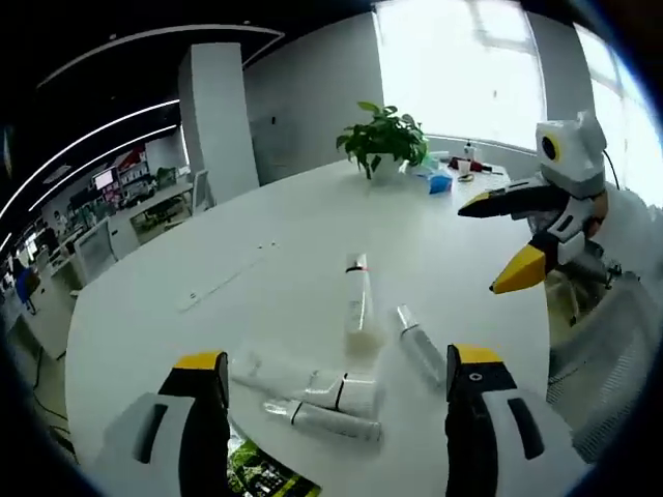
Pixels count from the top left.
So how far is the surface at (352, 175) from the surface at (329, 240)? 64.3 centimetres or so.
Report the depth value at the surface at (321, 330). The camera is 29.1 centimetres from the surface at (321, 330).
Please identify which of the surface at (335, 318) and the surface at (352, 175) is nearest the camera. That's the surface at (335, 318).
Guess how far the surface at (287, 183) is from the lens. Estimated at 105.2 centimetres.
